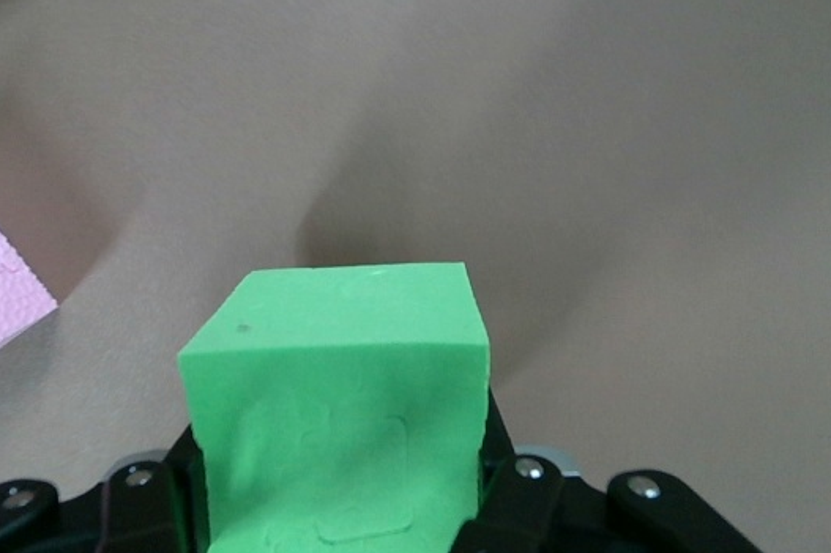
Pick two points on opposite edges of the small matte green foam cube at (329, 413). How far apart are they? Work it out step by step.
Physical size ≈ 5.8 cm
Edge pixels: (191, 413), (486, 413)
Apparent size = 486 - 191 = 295 px
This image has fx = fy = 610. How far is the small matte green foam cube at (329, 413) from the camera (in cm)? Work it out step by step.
Depth = focal length * physical size / apparent size = 610 * 5.8 / 295 = 12.0 cm
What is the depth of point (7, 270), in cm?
19.0
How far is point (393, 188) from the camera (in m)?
0.19
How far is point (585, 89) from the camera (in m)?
0.19
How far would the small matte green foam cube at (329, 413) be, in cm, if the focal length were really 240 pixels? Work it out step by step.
Depth = focal length * physical size / apparent size = 240 * 5.8 / 295 = 4.7 cm
